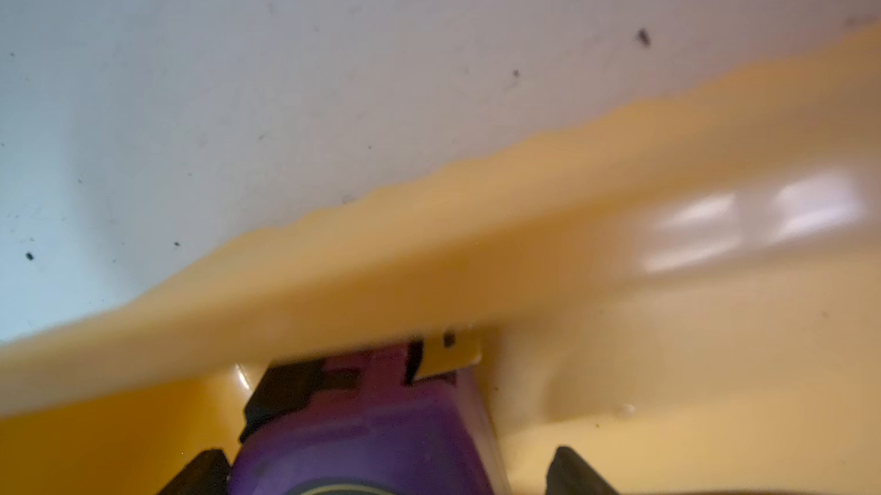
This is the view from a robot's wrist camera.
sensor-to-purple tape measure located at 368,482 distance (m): 0.076
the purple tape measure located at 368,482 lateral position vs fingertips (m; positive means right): -0.004
